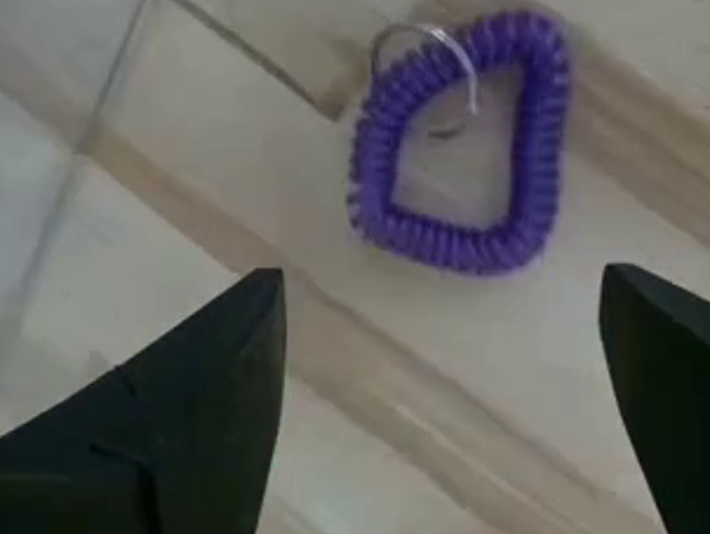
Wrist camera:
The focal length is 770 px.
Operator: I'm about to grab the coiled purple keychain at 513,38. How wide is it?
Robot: 0.039 meters
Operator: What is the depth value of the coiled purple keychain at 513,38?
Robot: 0.139 meters
